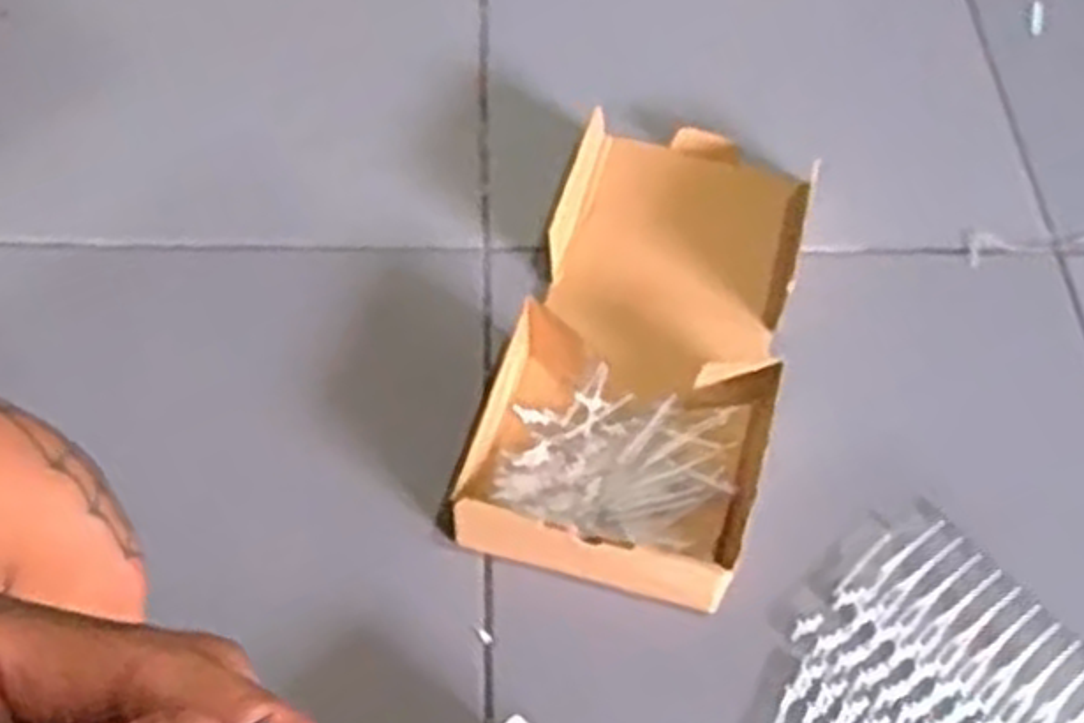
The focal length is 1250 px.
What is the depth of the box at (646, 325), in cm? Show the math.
Edges: (703, 131), (580, 582)
Real span ≈ 29.9 cm
Apparent span = √((703 − 580)² + (582 − 131)²) = 467 px
Depth = focal length × real span / apparent span = 1250 × 29.9 / 467 = 80.0 cm
